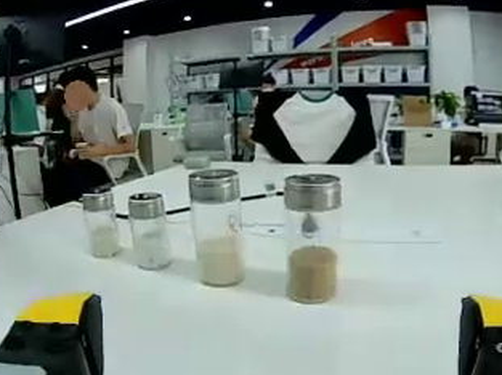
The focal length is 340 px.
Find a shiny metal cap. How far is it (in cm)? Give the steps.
Pixel: (313, 193)
Edges: (284, 193), (340, 193)
Apparent span = 340 − 284 = 56 px
Physical span ≈ 5.1 cm
Depth = focal length × physical span / apparent span = 340 × 5.1 / 56 = 31.0 cm
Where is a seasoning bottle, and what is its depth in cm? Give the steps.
Pixel: (214, 189)
Edges: (193, 229), (241, 227)
Apparent span = √((241 − 193)² + (229 − 227)²) = 48 px
Physical span ≈ 5.0 cm
Depth = focal length × physical span / apparent span = 340 × 5.0 / 48 = 35.4 cm
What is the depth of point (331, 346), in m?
0.236
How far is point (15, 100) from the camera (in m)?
1.393
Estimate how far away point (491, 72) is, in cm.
424.5
